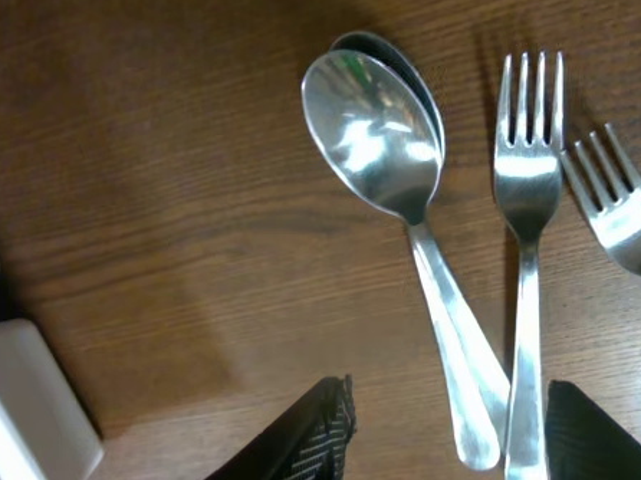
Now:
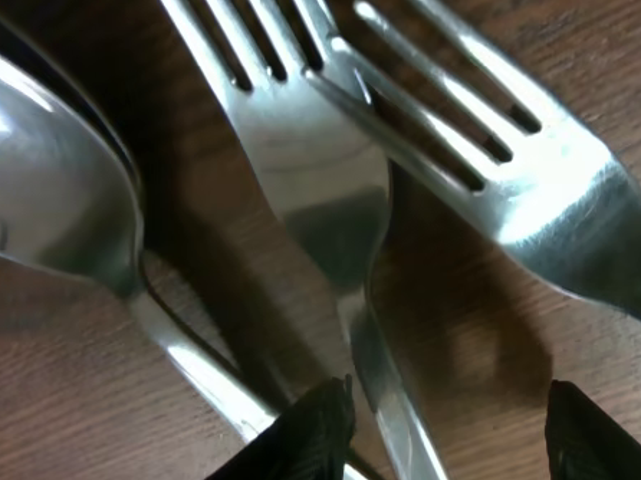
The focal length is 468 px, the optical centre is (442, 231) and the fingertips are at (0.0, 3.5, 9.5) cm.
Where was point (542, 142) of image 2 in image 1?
[633, 197]
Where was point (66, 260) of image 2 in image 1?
[397, 201]
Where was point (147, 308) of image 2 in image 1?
[421, 231]
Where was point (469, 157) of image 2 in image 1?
[603, 198]
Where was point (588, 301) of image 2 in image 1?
[634, 275]
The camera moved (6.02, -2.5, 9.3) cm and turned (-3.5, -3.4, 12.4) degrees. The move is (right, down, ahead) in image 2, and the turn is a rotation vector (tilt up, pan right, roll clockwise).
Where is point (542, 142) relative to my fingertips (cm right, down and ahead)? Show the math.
Same point in image 1: (633, 197)
Lens distortion: small
Corrected for the turn = (633, 197) rotated by (3.5, 3.4, -12.4) degrees = (653, 122)
Disparity in x = 653 - 542 = 111 px
Pixels from centre = 653 - 442 = 211 px
Depth = (focal length * move right - pixels from centre * move ahead) / disparity = (468 * 6.02 - 211 * 9.3) / 111 = (2817.36 - 1962.3) / 111 = 855.06 / 111 = 7.7 cm
Right of the camera = (x - centre x) * depth / focal length = (542 - 442) * 7.7 / 468 = 1.6 cm
Down from the camera = (y - centre y) * depth / focal length = (142 - 231) * 7.7 / 468 = -1.5 cm
Offset = (right, down, depth) - fingertips = (1.6, -1.5, 7.7) - (0.0, 3.5, 9.5) = (1.6, -5.0, -1.8) cm
Would closing now pinch that exact spot? no
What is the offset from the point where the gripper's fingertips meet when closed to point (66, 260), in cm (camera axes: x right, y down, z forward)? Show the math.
Same point in image 1: (397, 201)
Lens distortion: small
Corrected for the turn = (397, 201) rotated by (3.5, 3.4, -12.4) degrees = (416, 180)
Disparity in x = 416 - 66 = 350 px
Pixels from centre = 416 - 442 = -26 px
Depth = (focal length * move right - pixels from centre * move ahead) / disparity = (468 * 6.02 - (-26) * 9.3) / 350 = (2817.36 - (-241.8)) / 350 = 3059.16 / 350 = 8.7 cm
Right of the camera = (x - centre x) * depth / focal length = (66 - 442) * 8.7 / 468 = -7.0 cm
Down from the camera = (y - centre y) * depth / focal length = (260 - 231) * 8.7 / 468 = 0.5 cm
Offset = (right, down, depth) - fingertips = (-7.0, 0.5, 8.7) - (0.0, 3.5, 9.5) = (-7.0, -3.0, -0.8) cm
Would closing now pinch that exact spot? no
